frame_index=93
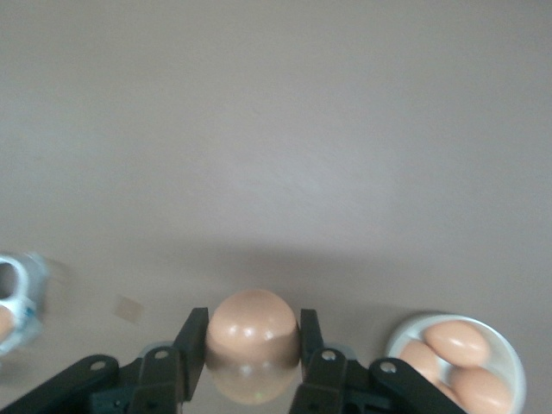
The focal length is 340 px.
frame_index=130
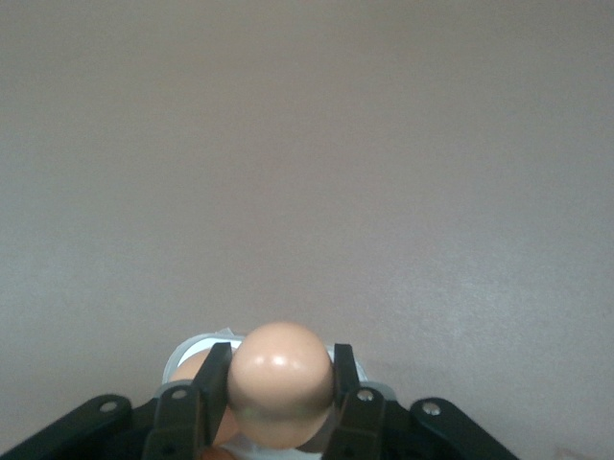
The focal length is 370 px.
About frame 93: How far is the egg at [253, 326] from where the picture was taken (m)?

0.141 meters.

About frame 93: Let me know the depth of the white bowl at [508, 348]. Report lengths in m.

0.311 meters.

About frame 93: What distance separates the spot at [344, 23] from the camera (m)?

0.366 meters.

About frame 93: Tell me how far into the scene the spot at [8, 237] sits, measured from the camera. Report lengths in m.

0.384 meters.

